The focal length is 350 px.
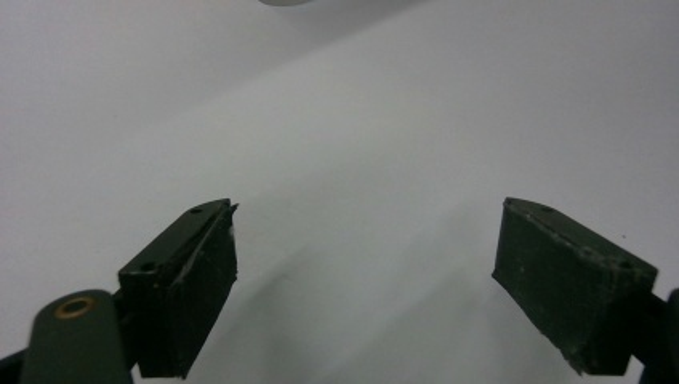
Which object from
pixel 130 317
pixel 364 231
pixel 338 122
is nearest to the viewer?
pixel 130 317

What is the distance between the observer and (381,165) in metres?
0.144

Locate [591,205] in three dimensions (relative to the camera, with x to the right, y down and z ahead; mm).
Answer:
(96, 5, 131)

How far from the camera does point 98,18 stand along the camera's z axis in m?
0.217

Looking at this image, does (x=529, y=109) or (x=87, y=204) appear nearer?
(x=87, y=204)

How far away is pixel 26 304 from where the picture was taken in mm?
115

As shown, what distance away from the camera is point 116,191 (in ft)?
0.462

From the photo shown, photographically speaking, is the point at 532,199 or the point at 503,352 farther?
the point at 532,199

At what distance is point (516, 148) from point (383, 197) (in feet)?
0.207

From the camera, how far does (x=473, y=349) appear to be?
0.105 meters

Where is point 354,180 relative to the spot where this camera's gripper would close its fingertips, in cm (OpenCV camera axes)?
(-0.3, -1.2, 2.7)

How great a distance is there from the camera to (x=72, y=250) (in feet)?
0.414

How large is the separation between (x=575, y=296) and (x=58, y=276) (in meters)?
0.155

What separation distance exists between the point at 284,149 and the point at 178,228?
80 mm

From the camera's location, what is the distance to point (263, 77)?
0.179 m

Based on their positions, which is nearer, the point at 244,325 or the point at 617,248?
the point at 617,248

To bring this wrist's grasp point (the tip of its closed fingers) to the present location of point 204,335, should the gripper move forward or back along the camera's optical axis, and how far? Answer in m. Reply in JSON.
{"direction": "back", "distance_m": 0.039}

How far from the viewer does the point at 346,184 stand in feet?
0.458

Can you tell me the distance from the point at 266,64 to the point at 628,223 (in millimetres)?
175

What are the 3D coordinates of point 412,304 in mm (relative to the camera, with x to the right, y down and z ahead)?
(24, 37, 113)

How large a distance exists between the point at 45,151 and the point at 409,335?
172mm

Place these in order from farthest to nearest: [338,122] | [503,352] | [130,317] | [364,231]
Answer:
[338,122]
[364,231]
[503,352]
[130,317]

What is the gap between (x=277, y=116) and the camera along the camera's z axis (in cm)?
16.2

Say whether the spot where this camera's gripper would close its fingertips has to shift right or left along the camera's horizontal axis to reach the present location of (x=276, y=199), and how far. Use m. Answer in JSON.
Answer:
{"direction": "left", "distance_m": 0.034}

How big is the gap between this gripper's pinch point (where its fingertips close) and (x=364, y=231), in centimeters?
1.6

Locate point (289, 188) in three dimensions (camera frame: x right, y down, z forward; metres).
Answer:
(-0.020, -0.002, 0.139)

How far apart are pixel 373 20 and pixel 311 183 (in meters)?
0.123
